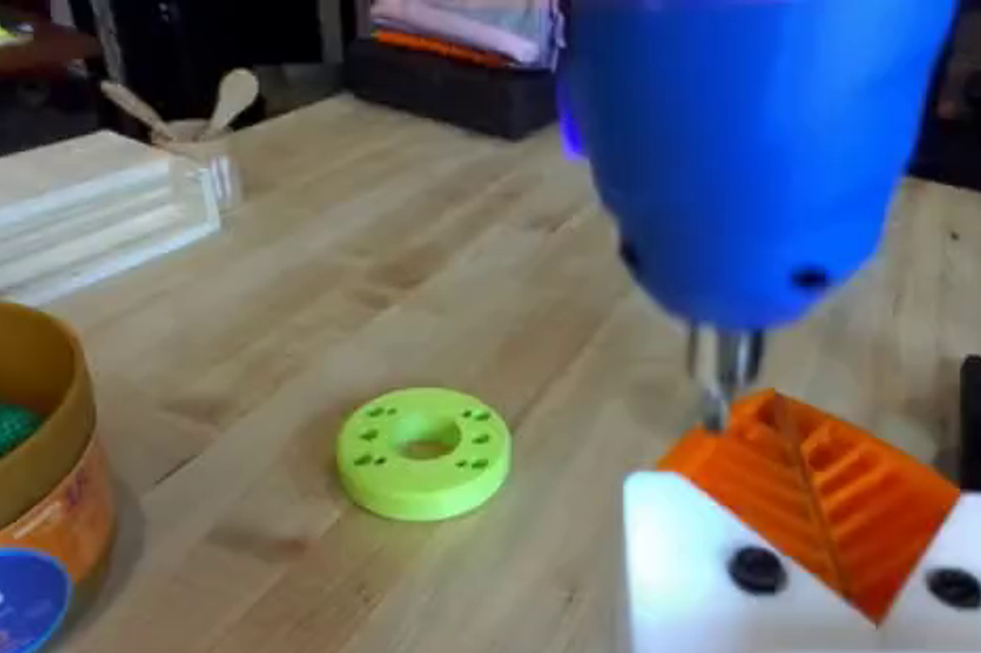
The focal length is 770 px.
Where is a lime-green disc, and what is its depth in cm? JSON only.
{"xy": [424, 441], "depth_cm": 41.9}
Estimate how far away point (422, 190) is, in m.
0.71
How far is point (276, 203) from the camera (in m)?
0.65
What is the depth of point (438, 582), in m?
0.35
